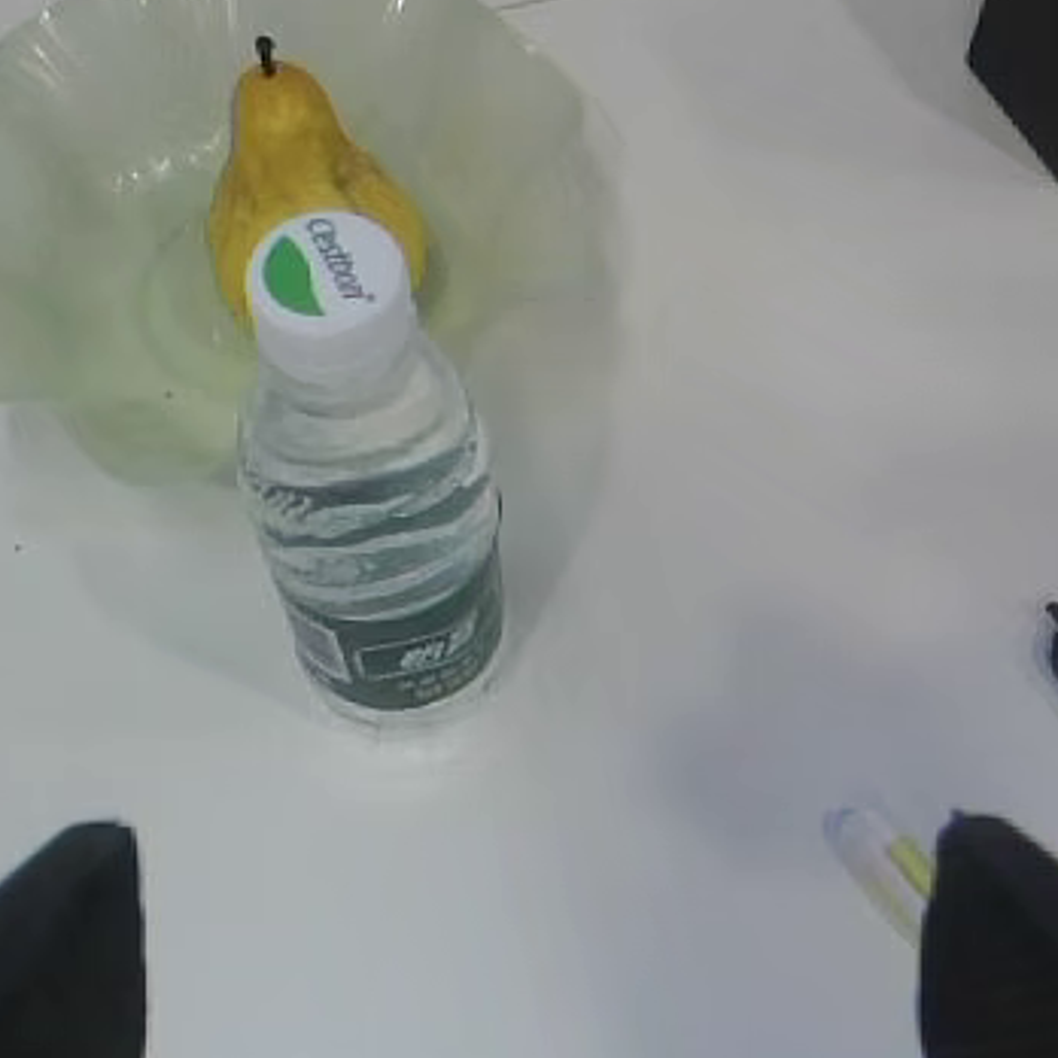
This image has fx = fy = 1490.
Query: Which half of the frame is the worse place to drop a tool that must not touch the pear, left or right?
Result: left
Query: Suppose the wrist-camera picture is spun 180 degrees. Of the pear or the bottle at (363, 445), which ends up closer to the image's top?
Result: the bottle
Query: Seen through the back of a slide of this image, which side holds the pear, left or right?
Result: right
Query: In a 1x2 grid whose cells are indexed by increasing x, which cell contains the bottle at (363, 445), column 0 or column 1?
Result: column 0
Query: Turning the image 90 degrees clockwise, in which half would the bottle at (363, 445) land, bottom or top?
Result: top
